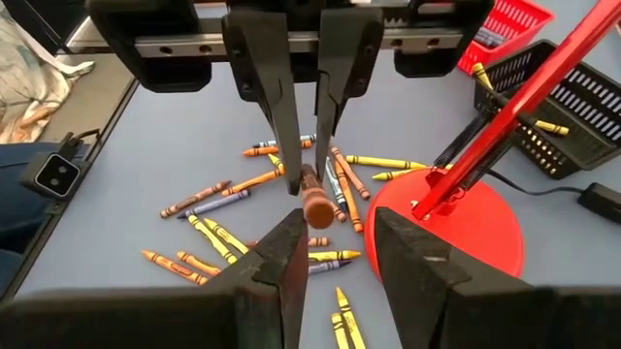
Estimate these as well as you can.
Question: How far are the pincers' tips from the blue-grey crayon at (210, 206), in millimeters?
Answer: 294

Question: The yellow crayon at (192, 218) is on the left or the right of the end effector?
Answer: left

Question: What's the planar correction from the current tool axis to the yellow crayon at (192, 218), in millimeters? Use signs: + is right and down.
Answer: -148, 122

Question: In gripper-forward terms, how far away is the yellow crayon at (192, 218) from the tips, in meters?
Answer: 0.228

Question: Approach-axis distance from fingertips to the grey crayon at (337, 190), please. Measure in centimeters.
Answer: 23.4

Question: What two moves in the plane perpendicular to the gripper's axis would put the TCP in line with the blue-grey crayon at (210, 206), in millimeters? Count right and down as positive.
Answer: -130, 112

